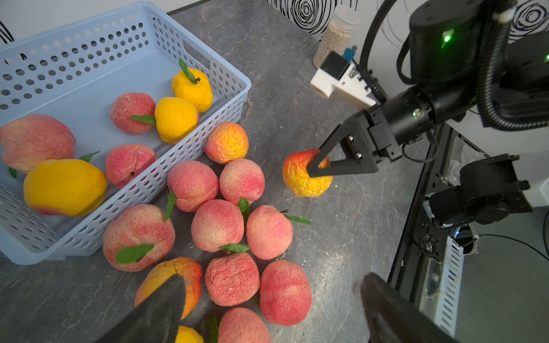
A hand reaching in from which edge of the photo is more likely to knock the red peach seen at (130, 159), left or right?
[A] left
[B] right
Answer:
[A] left
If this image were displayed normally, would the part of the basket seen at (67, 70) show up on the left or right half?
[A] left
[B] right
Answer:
[A] left
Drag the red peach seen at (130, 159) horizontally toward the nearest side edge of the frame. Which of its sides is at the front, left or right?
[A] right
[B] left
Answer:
[B] left
